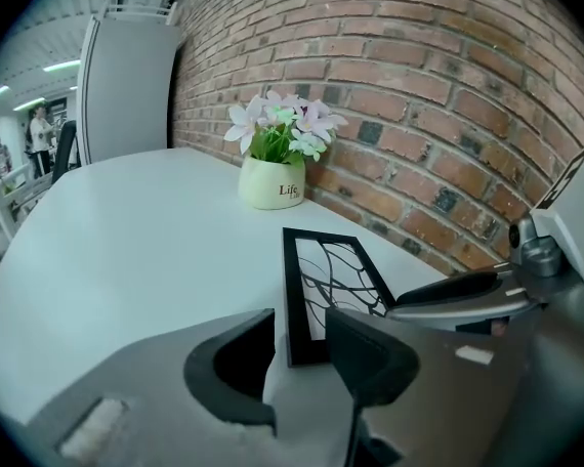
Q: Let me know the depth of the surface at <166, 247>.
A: 141mm
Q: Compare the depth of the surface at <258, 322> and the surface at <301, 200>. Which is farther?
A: the surface at <301, 200>
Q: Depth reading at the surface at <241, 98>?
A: 380mm
